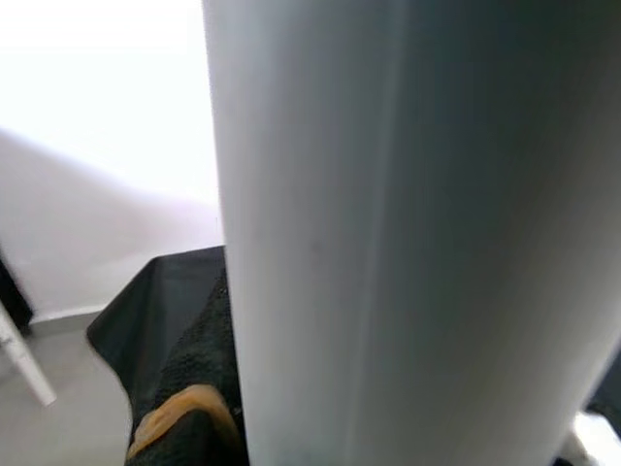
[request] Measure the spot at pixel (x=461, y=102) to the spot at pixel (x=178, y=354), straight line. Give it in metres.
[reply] Around 0.059 m, point to point.
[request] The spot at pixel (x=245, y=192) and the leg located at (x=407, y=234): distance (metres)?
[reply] I get 0.019 m.
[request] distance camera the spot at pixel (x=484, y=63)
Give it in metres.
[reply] The camera is 0.031 m from the spot at pixel (x=484, y=63).
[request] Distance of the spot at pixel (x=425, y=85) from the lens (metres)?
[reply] Its depth is about 0.032 m.
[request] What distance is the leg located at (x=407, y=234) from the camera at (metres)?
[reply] It's 0.038 m away.
